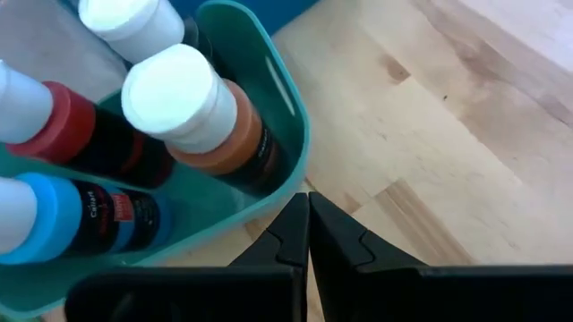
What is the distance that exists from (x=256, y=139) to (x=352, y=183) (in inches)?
2.92

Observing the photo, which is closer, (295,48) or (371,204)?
(371,204)

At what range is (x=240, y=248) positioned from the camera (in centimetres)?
16.7

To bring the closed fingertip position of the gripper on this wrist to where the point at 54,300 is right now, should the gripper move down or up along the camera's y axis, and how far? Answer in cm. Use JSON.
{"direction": "down", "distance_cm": 4.5}

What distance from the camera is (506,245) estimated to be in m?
0.141

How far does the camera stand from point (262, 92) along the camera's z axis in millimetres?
174

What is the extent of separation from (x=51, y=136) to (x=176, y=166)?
0.247 ft

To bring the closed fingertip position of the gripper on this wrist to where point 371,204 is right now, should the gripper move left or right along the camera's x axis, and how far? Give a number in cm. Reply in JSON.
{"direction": "right", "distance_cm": 3.6}

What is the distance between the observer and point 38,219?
0.104 meters

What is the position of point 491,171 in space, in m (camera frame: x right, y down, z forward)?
(0.108, 0.007, 0.151)

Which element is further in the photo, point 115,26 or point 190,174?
point 190,174

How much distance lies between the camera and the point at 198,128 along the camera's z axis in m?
0.083

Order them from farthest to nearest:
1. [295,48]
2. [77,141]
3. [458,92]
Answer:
[295,48], [458,92], [77,141]

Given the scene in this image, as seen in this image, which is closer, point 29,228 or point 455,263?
point 29,228

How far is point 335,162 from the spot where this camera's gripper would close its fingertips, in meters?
0.064

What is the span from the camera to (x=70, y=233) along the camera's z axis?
0.111m

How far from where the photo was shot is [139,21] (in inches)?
3.53

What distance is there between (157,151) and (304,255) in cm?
13.1

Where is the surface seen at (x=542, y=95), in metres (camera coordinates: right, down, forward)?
(0.138, -0.034, 0.155)

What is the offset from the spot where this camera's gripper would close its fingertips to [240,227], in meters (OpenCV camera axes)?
(-0.036, 0.022, 0.061)

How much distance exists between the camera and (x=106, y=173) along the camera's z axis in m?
0.146

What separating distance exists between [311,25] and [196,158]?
14.0 cm

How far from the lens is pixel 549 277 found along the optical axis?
3.4 centimetres

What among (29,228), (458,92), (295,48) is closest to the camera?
(29,228)

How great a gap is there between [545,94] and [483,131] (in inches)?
1.50

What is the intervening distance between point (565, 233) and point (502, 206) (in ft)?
0.089

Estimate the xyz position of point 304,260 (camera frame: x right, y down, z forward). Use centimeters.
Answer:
(0.4, 2.2, 6.3)
